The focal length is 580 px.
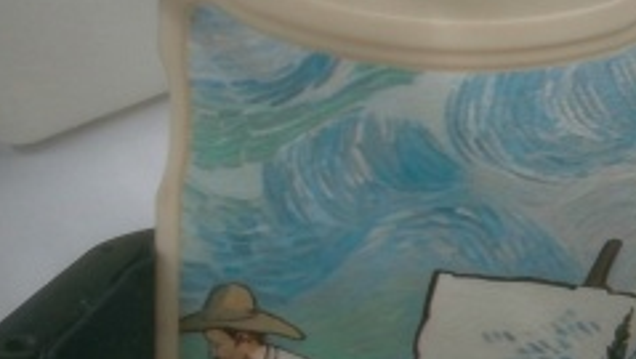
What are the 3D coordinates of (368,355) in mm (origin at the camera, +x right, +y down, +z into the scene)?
(7, 22, 72)

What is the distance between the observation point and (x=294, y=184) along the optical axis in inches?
2.91

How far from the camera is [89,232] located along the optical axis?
0.254m

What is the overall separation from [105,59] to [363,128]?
0.247 m

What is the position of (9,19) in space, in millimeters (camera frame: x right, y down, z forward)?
(-130, -67, 260)

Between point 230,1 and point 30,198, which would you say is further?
point 30,198

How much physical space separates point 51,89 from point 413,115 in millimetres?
255

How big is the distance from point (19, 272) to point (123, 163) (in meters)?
0.070

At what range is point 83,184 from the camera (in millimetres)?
277

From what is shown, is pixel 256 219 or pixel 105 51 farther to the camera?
pixel 105 51

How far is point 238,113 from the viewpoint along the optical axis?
0.076 metres

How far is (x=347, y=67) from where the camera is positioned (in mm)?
74

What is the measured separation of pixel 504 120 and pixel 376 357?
0.113 ft

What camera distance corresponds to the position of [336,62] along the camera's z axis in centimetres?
7.5

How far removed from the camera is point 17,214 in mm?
267

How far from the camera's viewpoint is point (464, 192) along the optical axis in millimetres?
73

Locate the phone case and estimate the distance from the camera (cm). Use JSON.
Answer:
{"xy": [419, 227], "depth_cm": 7.3}
